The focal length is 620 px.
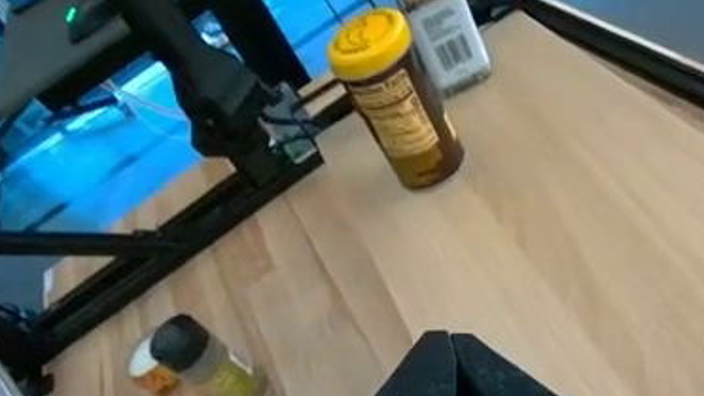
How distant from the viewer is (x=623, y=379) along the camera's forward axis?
0.844 ft

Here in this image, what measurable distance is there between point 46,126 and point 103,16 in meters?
2.967

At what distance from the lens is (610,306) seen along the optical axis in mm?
285

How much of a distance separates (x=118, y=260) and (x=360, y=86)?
530 millimetres

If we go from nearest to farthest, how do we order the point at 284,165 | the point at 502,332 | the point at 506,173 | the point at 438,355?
the point at 438,355 → the point at 502,332 → the point at 506,173 → the point at 284,165

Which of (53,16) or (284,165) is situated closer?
(284,165)

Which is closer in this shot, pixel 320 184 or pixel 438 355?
pixel 438 355

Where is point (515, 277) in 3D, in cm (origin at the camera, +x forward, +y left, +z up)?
(32.5, -8.9, -4.3)

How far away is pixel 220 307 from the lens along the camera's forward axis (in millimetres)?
663

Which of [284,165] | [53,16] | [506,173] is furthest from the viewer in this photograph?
[53,16]

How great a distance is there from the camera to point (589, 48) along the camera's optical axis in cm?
66.7

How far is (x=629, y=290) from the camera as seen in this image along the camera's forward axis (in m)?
0.286

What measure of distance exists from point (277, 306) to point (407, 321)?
305 mm

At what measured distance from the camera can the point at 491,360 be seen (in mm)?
89

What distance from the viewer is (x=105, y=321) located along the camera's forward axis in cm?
74.9

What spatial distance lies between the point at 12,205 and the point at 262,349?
9.683 feet

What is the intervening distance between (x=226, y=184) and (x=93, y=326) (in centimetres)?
23.4

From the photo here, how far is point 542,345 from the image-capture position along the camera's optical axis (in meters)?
0.289

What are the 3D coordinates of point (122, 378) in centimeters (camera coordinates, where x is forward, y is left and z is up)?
(66.3, 24.8, -19.5)

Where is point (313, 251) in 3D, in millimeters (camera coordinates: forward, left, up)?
(654, 40, -57)

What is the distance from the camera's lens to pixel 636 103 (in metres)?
0.371

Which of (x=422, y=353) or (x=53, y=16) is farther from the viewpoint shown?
(x=53, y=16)

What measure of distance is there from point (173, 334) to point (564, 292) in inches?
12.72
